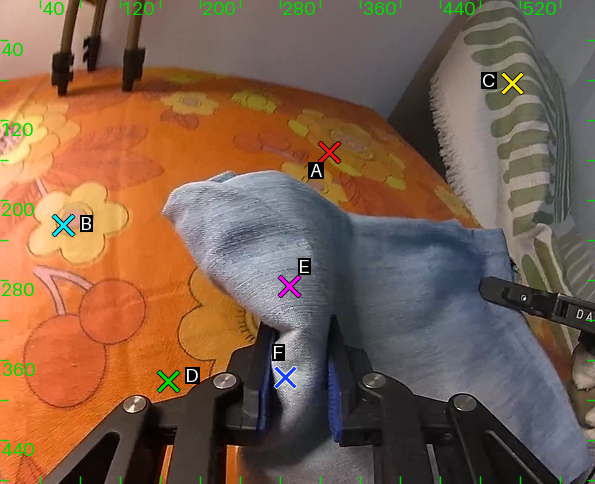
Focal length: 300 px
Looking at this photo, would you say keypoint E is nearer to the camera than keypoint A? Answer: yes
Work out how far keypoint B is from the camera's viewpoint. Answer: approx. 14.3 centimeters
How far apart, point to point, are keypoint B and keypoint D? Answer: approx. 11.8 centimeters
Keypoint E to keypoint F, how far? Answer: approx. 3.2 centimeters
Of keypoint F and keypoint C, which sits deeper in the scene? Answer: keypoint C
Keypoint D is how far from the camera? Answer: approx. 11.8 centimeters
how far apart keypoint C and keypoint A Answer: approx. 38.8 centimeters
